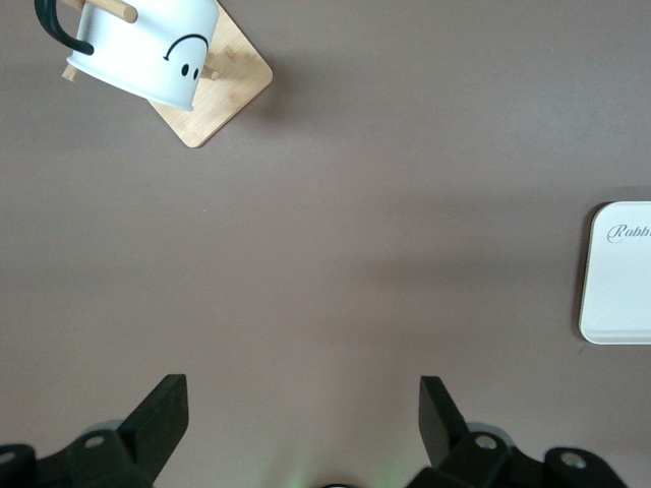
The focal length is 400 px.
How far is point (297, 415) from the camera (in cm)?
65.6
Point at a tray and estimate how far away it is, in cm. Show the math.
Position in the image: (615, 276)
Endpoints: (614, 202), (614, 344)
Apparent size = 344 - 202 = 142 px
Real size: about 22.1 cm
Depth = focal length * real size / apparent size = 400 * 22.1 / 142 = 62.3 cm
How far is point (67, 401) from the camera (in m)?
0.66
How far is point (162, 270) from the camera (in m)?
0.61
